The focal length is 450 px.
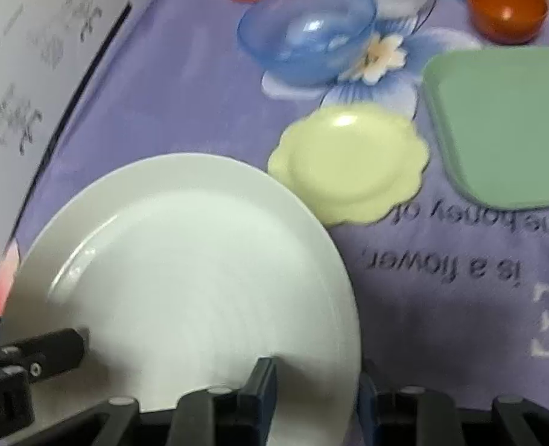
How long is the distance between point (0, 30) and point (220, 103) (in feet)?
0.784

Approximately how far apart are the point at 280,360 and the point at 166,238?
0.076 meters

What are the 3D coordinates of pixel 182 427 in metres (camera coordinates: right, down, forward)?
(-0.018, 0.038, 0.077)

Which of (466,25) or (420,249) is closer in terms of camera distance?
(420,249)

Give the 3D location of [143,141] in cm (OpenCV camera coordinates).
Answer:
(-10.3, -6.5, 34.0)

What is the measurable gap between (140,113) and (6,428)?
0.954 feet

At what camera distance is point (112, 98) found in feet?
1.242

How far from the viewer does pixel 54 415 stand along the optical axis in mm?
177

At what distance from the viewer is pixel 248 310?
0.558 feet

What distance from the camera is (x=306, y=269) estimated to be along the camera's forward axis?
16.2 cm

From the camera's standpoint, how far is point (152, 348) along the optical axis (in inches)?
7.14

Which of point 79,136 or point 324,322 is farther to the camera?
point 79,136

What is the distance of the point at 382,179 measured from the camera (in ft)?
0.844

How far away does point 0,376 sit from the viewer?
0.397ft

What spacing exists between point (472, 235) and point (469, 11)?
0.198 meters

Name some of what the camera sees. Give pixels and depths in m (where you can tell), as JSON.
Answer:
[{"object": "green rectangular tray", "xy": [536, 129], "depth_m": 0.253}, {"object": "small dark orange bowl", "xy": [508, 11]}, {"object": "blue bowl", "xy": [309, 26], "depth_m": 0.366}, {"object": "small pale yellow scalloped dish", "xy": [350, 162], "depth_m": 0.271}]

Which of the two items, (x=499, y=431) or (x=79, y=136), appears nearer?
(x=499, y=431)

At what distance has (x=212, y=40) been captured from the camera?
1.284 ft
